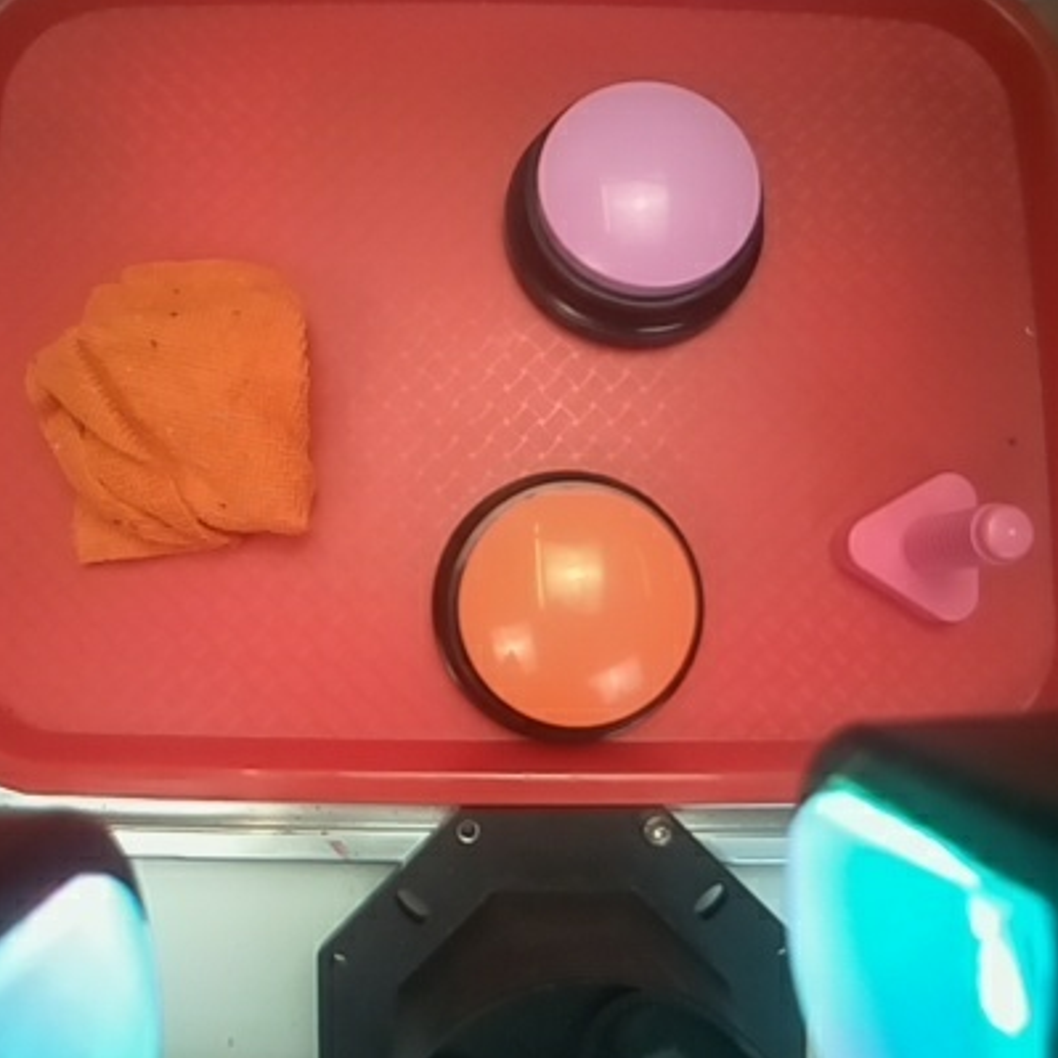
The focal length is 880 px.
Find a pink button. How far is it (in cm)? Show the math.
Location: (643, 197)
Endpoints: (536, 188), (759, 188)
Size in pixels = 759 - 536 = 223 px
Physical size ~ 7.0 cm
Depth = focal length * physical size / size in pixels = 880 * 7.0 / 223 = 27.6 cm
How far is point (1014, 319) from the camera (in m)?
0.304
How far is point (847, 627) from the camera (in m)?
0.292
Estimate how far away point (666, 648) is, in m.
0.255
